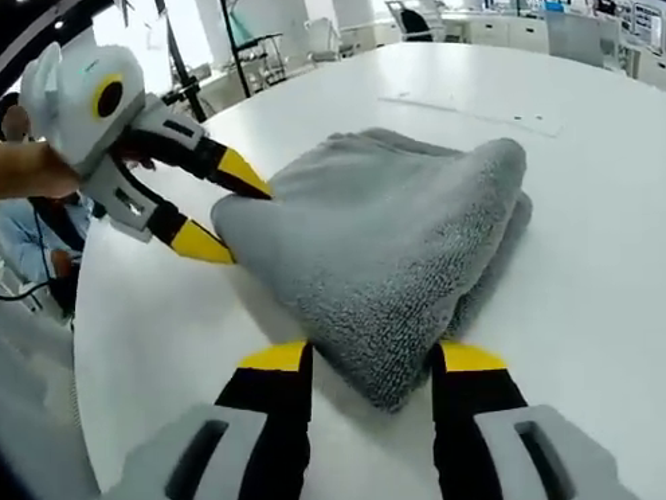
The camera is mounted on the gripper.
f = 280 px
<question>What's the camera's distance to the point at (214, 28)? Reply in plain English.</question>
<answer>Approximately 3.193 m.</answer>
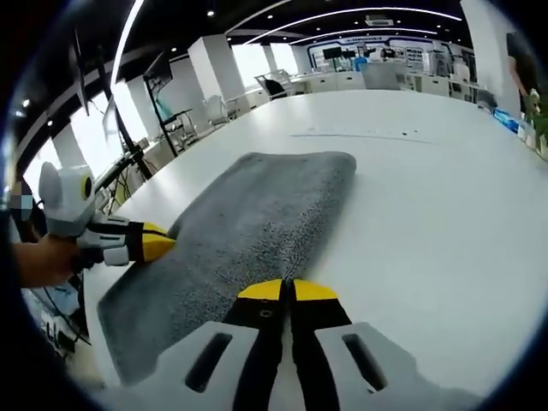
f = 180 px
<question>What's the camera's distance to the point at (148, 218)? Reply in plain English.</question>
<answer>Approximately 0.289 m.</answer>
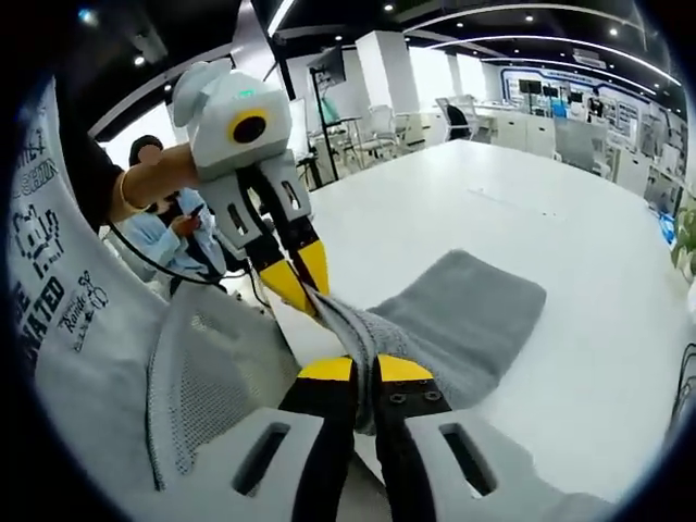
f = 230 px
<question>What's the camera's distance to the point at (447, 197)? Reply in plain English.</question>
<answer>Approximately 0.572 m.</answer>
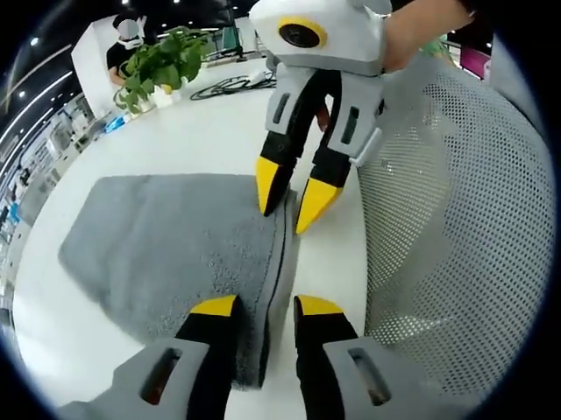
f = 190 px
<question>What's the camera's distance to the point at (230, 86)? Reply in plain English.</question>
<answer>Approximately 0.525 m.</answer>
